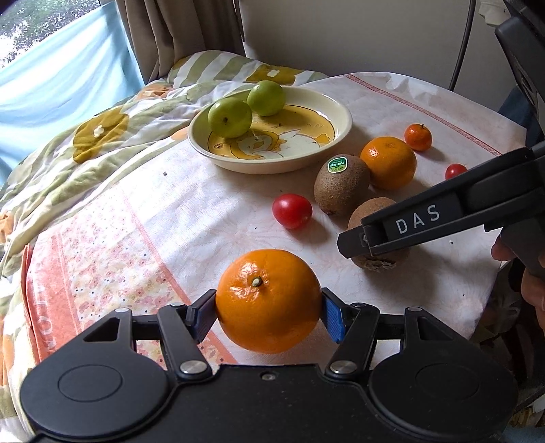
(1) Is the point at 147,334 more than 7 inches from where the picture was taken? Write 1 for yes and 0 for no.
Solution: 0
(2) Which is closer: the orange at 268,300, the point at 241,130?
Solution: The orange at 268,300 is closer.
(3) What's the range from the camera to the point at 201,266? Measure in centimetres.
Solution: Somewhere near 20.9 centimetres.
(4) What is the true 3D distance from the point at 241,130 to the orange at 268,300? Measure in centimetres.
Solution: It's about 23.8 centimetres.
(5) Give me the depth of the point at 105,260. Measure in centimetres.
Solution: It's 22.2 centimetres away.
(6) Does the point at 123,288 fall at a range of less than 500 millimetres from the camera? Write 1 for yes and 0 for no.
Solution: 1
